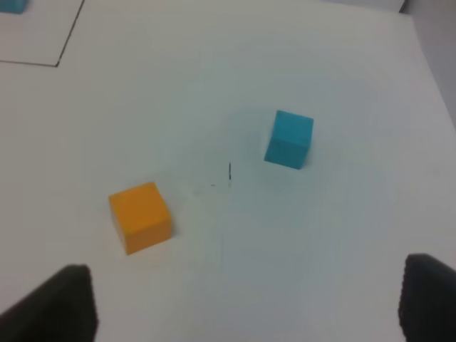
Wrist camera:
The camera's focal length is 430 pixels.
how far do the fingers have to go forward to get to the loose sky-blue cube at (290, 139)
31.5cm
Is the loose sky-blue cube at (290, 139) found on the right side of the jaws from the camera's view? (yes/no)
yes
